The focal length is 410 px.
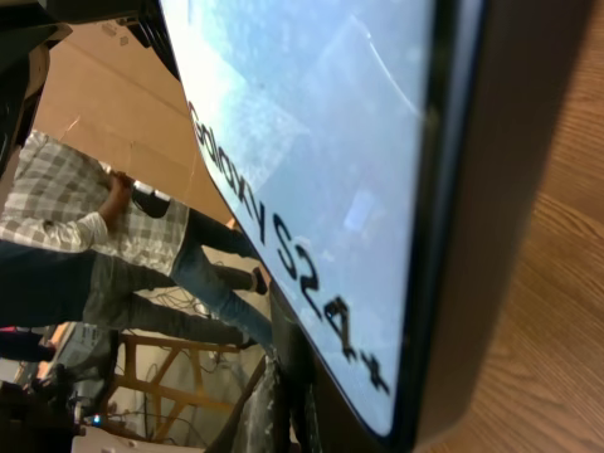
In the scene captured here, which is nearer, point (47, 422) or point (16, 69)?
point (16, 69)

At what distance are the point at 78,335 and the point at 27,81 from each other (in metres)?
2.099

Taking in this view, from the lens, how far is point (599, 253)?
404mm

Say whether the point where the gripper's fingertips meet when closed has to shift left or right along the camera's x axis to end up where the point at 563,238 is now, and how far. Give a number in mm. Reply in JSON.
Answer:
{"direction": "right", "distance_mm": 283}

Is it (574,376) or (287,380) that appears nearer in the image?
(287,380)

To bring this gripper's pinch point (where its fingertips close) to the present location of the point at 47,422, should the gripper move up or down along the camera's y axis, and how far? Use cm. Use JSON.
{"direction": "down", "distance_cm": 10.0}

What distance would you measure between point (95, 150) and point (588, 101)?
0.729m

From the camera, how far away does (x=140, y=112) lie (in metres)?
0.703

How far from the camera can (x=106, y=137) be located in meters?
0.697

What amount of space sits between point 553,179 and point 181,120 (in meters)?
0.590

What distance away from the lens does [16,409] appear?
0.898 feet

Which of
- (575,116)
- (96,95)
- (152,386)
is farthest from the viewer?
(152,386)

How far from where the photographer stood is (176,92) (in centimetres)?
71.4

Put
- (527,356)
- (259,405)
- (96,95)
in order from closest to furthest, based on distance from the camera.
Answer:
(259,405), (527,356), (96,95)

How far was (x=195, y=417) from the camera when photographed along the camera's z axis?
2.086 metres

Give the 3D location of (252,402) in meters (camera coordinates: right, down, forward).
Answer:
(-0.008, 0.030, 0.070)

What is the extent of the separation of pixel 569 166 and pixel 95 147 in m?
0.705

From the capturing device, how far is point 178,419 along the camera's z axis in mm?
2107

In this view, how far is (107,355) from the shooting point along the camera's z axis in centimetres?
191.4

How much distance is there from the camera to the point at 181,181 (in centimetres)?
77.8

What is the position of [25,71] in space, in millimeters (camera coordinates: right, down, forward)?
(-112, -63, 165)

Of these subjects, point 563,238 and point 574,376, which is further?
point 563,238

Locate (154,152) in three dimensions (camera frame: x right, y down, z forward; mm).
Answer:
(-266, -133, 738)

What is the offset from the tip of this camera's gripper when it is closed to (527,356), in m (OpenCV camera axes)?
(0.232, 0.100, 0.322)

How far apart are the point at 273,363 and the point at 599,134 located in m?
0.519

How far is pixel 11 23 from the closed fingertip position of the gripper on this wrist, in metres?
0.159

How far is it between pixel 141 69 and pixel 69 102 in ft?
0.412
